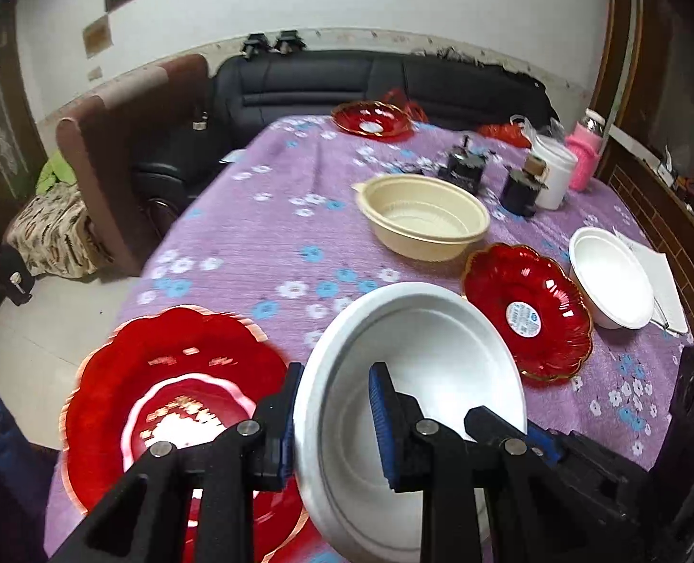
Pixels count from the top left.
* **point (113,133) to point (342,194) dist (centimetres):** 112.1
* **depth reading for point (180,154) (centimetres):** 103.8
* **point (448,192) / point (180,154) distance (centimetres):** 117.6
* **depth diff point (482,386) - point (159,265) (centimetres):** -13.8
